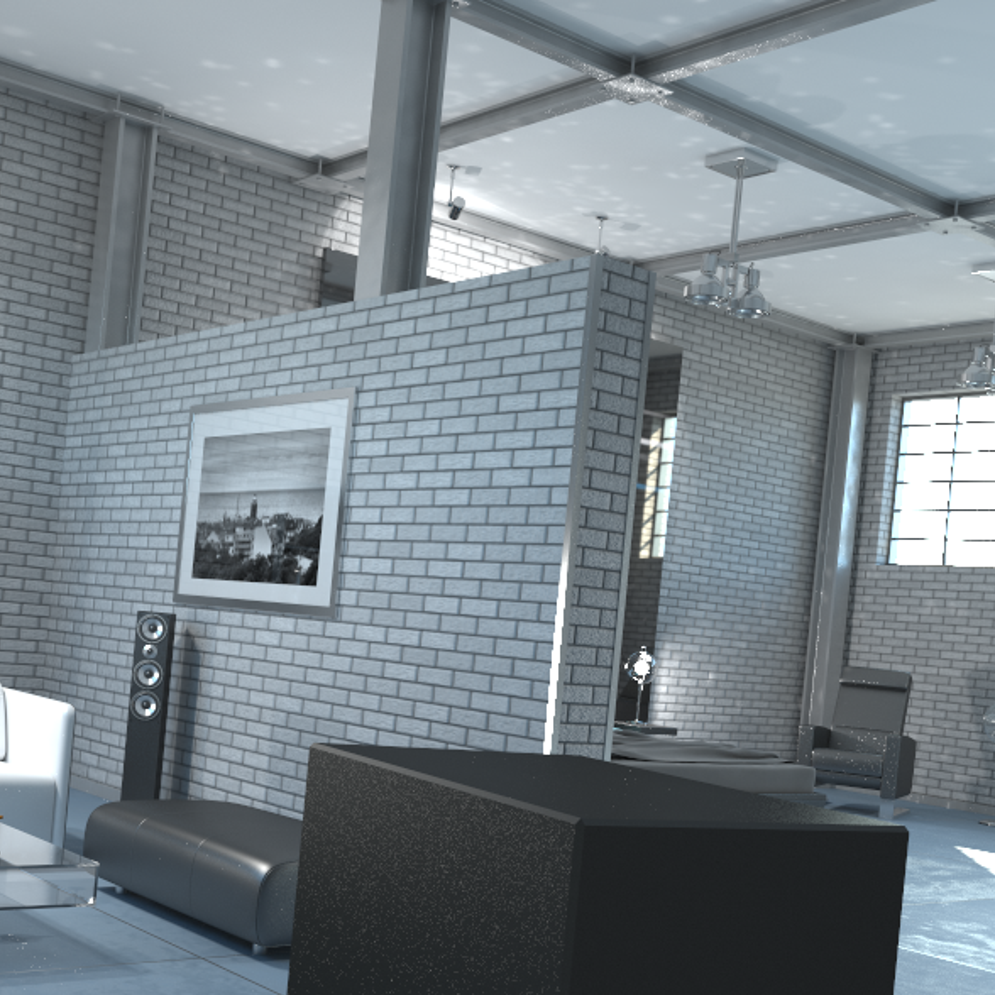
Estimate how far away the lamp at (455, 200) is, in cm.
949.4
